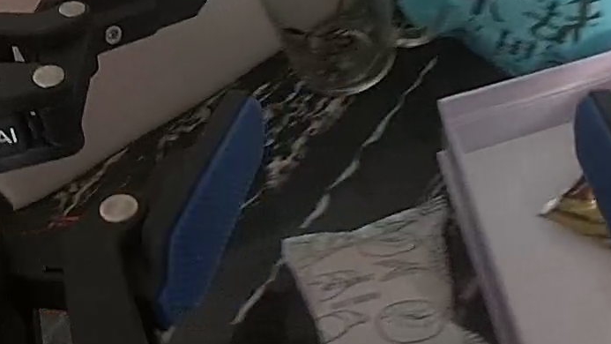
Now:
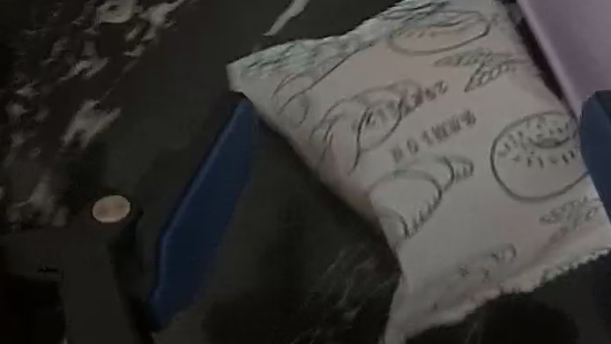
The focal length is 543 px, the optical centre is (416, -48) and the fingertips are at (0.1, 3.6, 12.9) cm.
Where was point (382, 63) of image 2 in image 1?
[349, 257]
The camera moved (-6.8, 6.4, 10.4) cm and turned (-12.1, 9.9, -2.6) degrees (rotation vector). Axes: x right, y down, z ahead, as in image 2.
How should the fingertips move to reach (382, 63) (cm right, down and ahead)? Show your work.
Same point in image 1: (349, 257)
Lens distortion: too large to triangulate
Depth ≈ 13.8 cm
Right of the camera = (x − centre x) × depth ÷ focal length = (382 − 416) × 13.8 ÷ 543 = -0.9 cm
Down from the camera = (y − centre y) × depth ÷ focal length = (63 − (-48)) × 13.8 ÷ 543 = 2.8 cm
From the fingertips = (right, down, depth) − fingertips = (-0.9, 2.8, 13.8) − (0.1, 3.6, 12.9) = (-1.0, -0.8, 0.9) cm
Between the fingers? maybe
